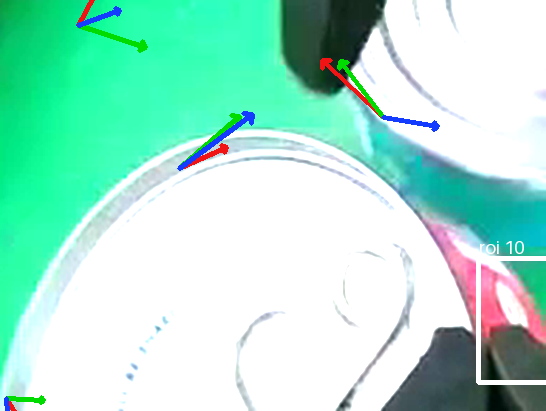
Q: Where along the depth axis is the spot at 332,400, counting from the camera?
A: Somewhere near 117 millimeters.
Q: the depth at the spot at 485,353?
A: I'd estimate 98 millimeters.
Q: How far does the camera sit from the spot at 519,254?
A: I'd estimate 176 millimeters.
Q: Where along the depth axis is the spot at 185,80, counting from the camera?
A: Estimated at 212 millimeters.
